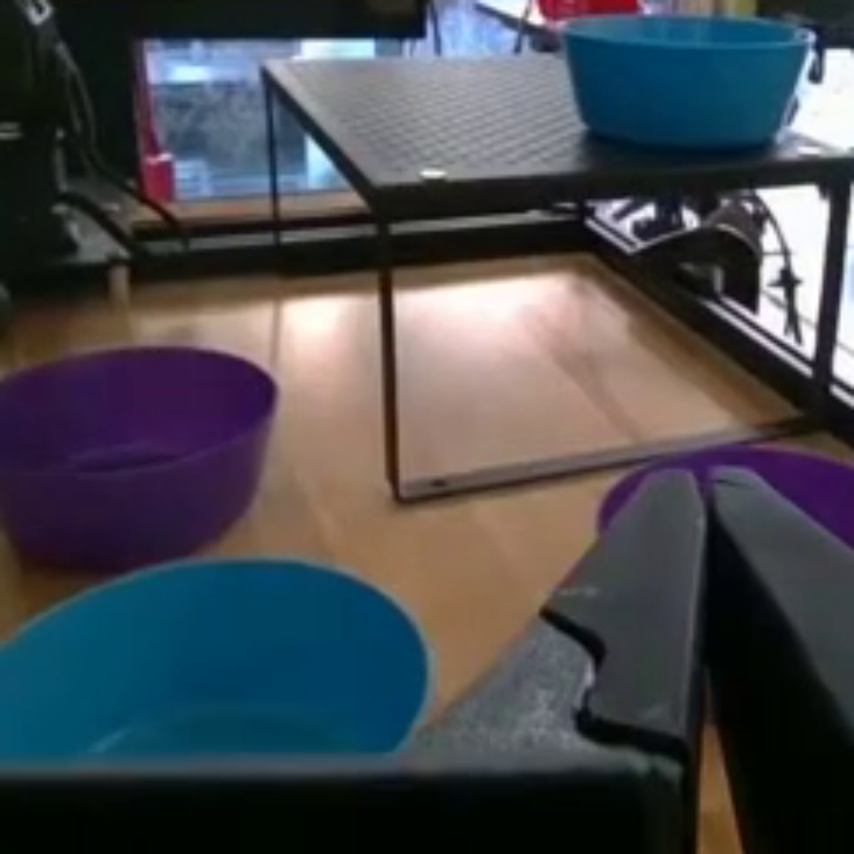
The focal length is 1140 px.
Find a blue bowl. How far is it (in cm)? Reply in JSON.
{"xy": [687, 78], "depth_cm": 48.3}
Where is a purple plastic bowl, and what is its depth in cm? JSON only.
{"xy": [110, 439], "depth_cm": 49.4}
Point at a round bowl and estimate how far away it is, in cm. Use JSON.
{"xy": [225, 656], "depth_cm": 34.3}
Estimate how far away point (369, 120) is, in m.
0.534
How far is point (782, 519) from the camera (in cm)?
9.3
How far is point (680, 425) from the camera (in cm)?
55.3
